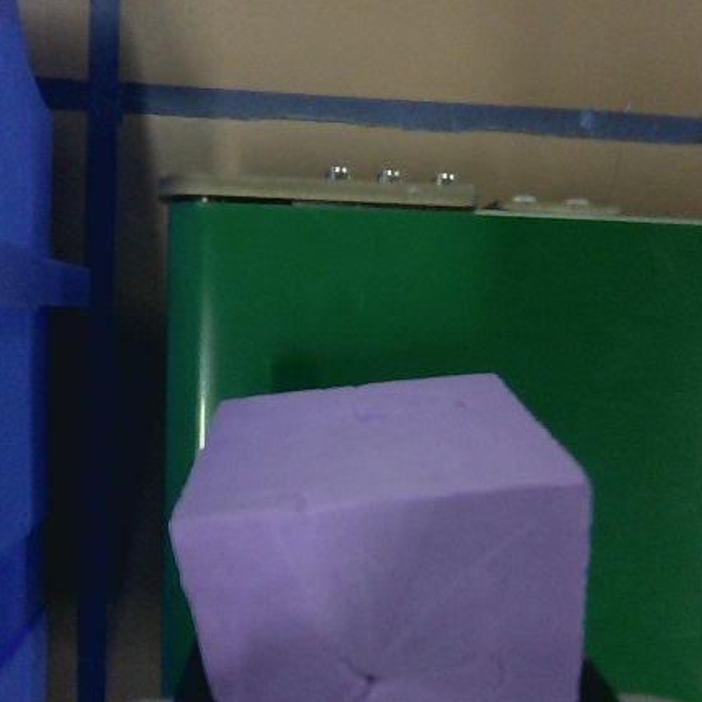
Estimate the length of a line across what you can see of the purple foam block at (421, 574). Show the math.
Physical size ≈ 6.4 cm
Edge pixels: (180, 574), (586, 574)
Size in the image = 586 - 180 = 406 px
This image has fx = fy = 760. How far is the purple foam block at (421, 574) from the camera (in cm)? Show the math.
Depth = focal length * physical size / size in the image = 760 * 6.4 / 406 = 12.0 cm
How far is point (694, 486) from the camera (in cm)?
20.7
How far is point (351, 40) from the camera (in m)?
0.257
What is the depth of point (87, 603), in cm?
27.0
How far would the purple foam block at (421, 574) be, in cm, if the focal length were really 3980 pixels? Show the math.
Depth = focal length * physical size / size in the image = 3980 * 6.4 / 406 = 62.7 cm
